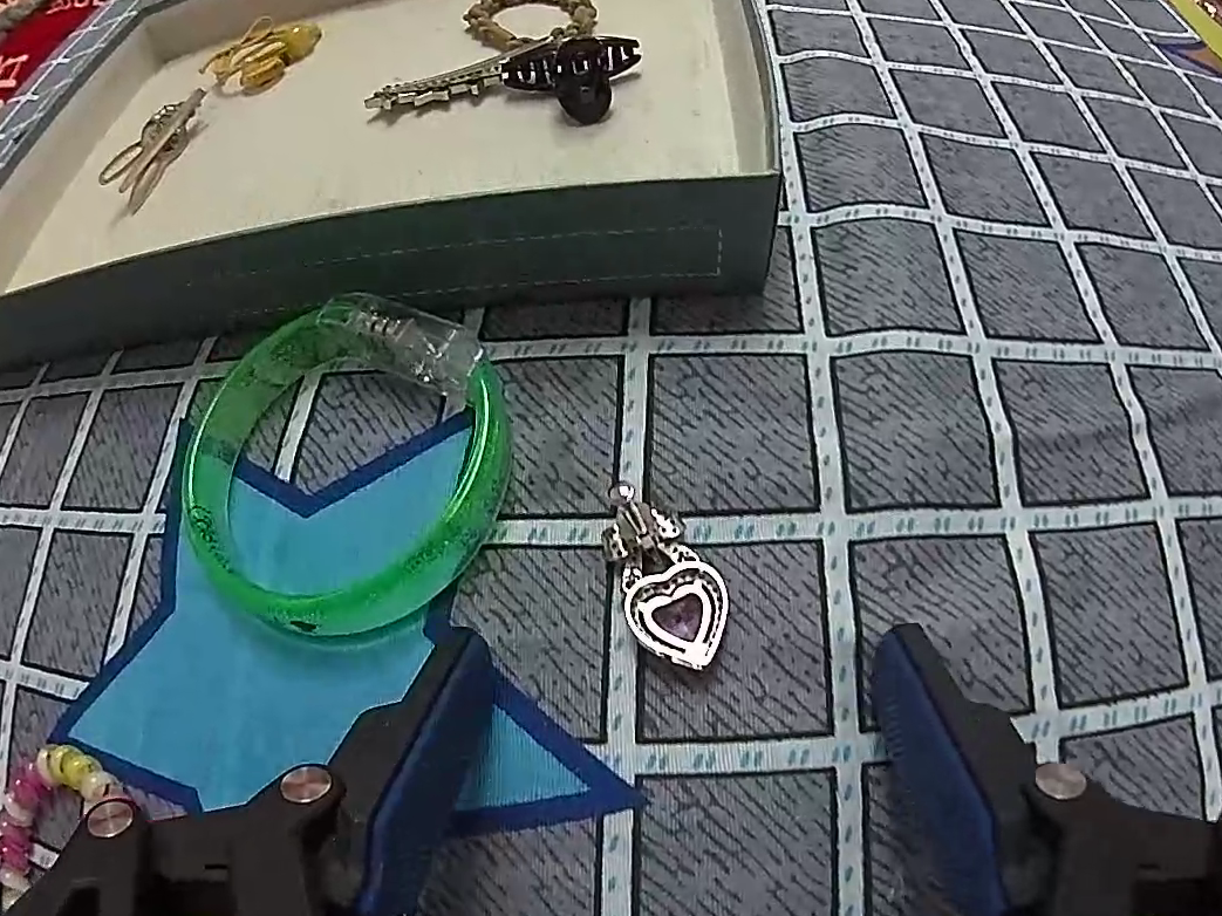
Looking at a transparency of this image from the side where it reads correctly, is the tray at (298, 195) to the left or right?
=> Left.
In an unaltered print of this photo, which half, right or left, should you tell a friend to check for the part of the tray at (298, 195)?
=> Left.
